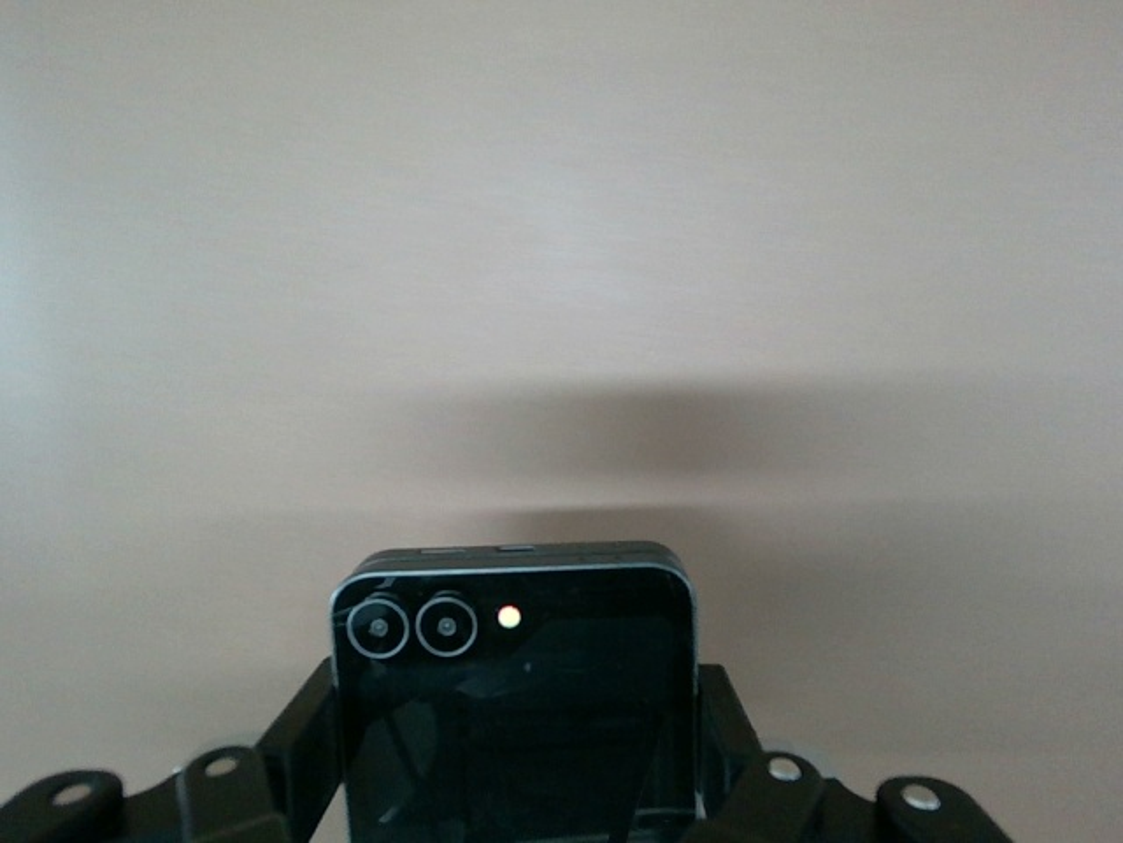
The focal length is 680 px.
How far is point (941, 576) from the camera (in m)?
0.223
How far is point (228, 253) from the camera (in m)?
0.225
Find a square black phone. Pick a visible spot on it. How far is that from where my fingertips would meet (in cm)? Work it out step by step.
Where the fingertips would meet: pixel (524, 686), depth ≈ 16.4 cm
Square black phone: pixel (516, 680), depth ≈ 13.4 cm
Forward = object depth − fingertip depth = 13.4 − 16.4 = -3.0 cm
Right of the fingertips ≈ 0.0 cm
Down from the fingertips ≈ -1.3 cm
Straight-line distance = √(forward² + right² + down²) = √((-3.0)² + 0.0² + (-1.3)²) = 3.3 cm
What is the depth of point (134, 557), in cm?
24.4
